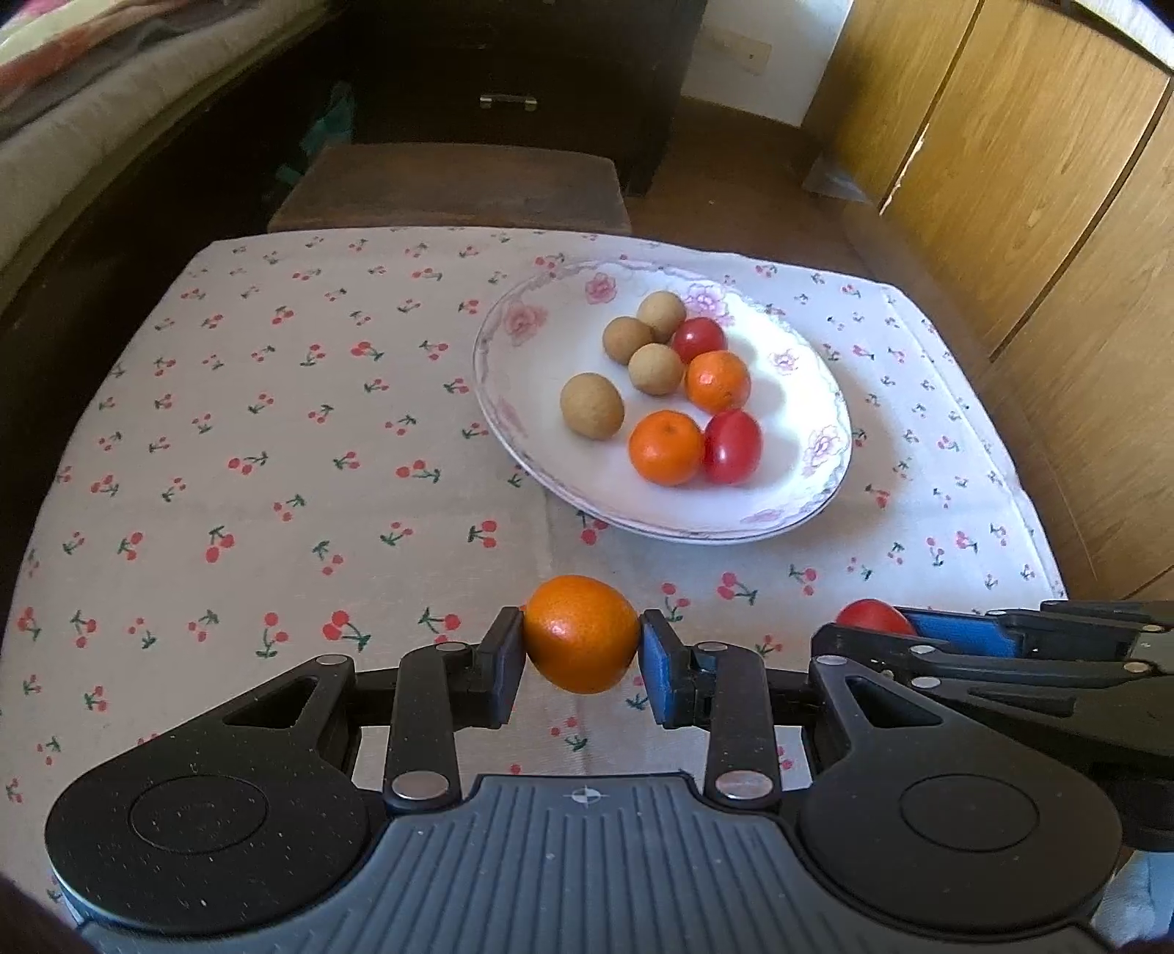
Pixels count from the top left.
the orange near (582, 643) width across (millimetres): 32
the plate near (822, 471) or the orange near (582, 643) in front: orange
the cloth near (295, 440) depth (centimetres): 22.6
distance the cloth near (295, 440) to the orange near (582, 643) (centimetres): 17.1
